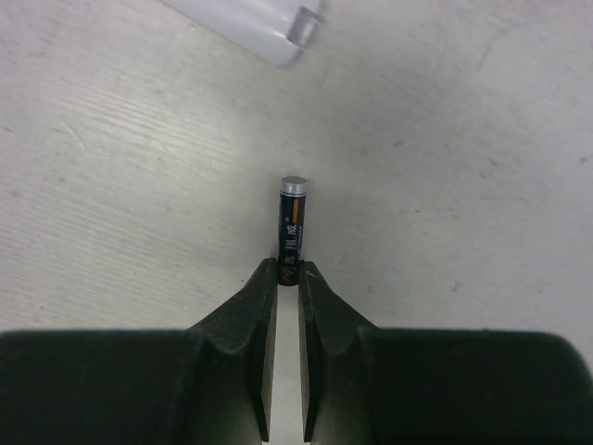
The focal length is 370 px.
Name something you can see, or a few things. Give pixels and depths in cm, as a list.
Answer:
- dark battery [291,223]: 13.6 cm

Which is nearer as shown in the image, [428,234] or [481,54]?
[481,54]

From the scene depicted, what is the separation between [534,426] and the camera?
29 mm

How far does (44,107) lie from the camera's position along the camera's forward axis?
125mm

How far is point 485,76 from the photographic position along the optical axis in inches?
4.79

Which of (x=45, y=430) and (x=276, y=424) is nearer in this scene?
(x=45, y=430)

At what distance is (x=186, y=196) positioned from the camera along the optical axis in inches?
5.50

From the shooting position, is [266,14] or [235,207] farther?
[235,207]

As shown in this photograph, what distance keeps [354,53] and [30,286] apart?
16.3cm

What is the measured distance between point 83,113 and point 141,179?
0.095 ft

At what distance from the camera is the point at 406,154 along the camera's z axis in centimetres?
13.3

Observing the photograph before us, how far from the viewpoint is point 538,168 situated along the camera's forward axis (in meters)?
0.136

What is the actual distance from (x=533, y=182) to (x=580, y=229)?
0.032m

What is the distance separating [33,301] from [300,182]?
0.132 metres

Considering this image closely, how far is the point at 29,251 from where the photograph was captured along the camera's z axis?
150 millimetres

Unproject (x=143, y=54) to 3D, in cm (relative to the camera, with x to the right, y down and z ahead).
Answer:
(-4.9, -5.5, 11.8)

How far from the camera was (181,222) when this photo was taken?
145 mm

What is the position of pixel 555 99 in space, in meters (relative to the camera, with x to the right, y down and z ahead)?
(0.090, -0.042, 0.125)
